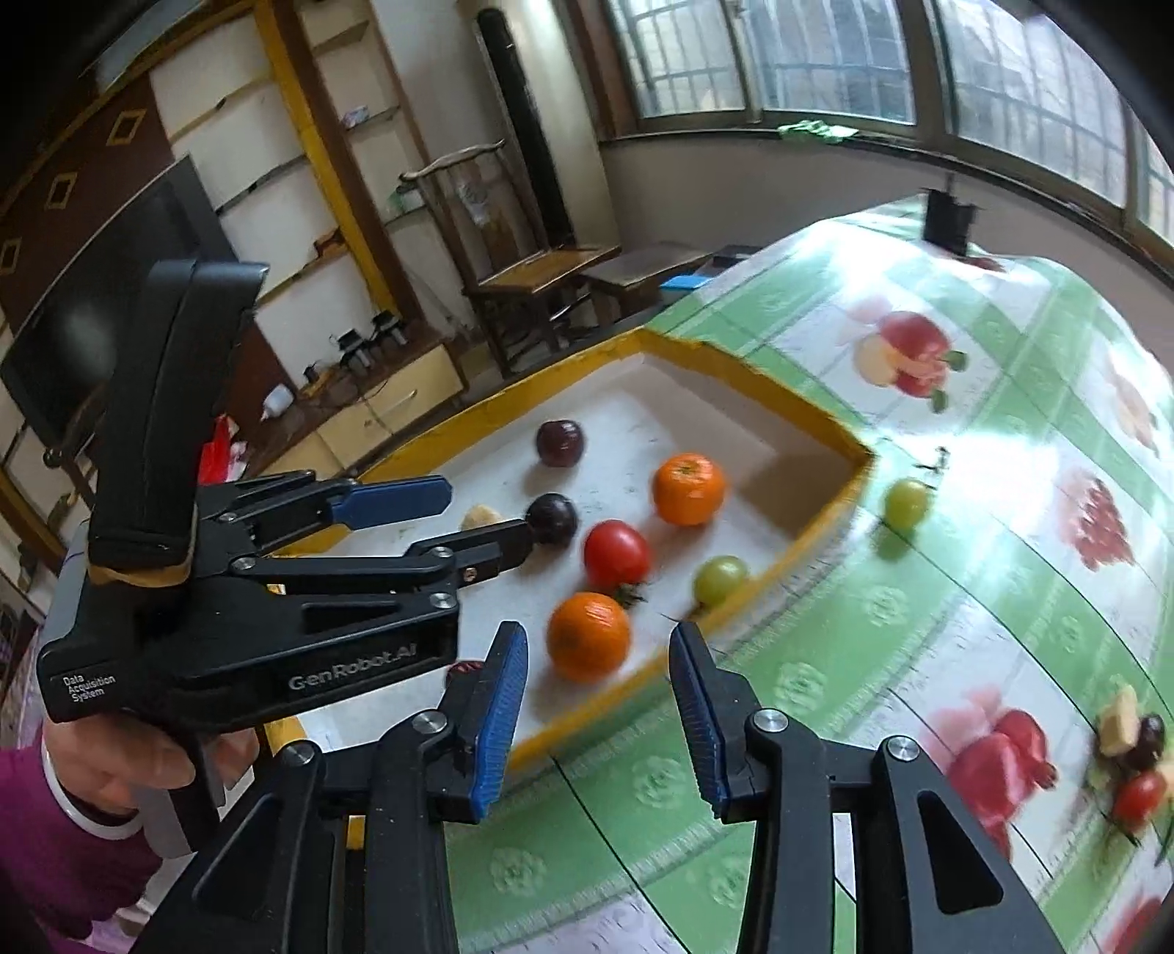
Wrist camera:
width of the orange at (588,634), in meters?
Approx. 0.032 m.
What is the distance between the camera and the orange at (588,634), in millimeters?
Approx. 167 mm.
